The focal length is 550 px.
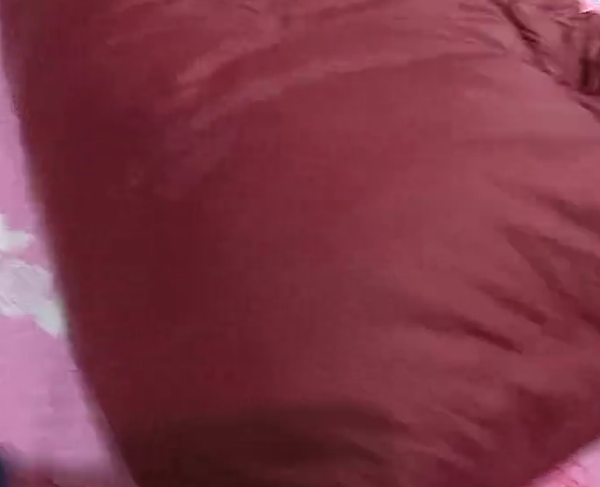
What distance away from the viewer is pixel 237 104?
11.3 cm

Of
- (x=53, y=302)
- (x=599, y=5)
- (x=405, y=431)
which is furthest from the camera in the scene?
(x=599, y=5)

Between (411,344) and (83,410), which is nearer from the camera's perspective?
(411,344)

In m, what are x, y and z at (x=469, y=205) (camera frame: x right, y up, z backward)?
(0.032, 0.007, -0.098)

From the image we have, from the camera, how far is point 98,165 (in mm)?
125

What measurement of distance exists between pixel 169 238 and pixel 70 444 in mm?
73

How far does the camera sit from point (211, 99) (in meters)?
0.115

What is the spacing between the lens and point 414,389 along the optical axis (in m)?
0.083

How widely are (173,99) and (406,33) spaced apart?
2.37 inches

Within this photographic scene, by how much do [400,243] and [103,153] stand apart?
7.4 cm

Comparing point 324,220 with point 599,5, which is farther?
point 599,5

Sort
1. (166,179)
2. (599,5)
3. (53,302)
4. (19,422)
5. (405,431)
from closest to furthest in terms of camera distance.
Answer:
(405,431) < (166,179) < (19,422) < (53,302) < (599,5)

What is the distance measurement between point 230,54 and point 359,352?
0.248 ft

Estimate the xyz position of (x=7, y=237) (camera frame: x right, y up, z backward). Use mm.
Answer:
(-103, 4, -175)

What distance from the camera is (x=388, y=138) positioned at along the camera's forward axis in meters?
0.106

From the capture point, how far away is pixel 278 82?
0.116m

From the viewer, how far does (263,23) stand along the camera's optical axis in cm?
12.9

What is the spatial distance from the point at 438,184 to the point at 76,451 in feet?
0.376

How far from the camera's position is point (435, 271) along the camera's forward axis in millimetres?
92

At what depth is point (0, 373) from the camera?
14.3 centimetres

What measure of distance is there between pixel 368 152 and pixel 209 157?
0.104 feet

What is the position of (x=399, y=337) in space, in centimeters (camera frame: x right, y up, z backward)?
(1.6, -1.5, -8.7)

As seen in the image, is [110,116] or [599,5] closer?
[110,116]
